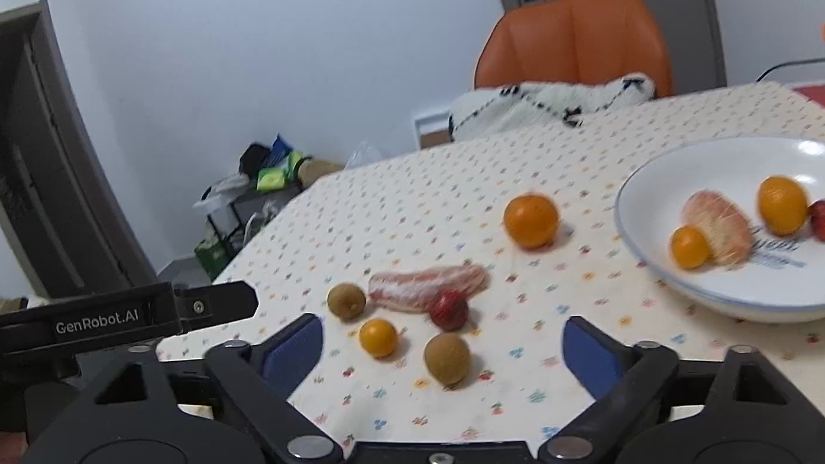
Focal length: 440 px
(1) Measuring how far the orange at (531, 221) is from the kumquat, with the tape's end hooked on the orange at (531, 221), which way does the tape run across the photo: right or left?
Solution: left
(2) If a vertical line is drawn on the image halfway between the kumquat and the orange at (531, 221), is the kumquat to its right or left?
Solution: left
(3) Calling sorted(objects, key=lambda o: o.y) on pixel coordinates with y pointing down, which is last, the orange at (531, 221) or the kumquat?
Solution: the kumquat
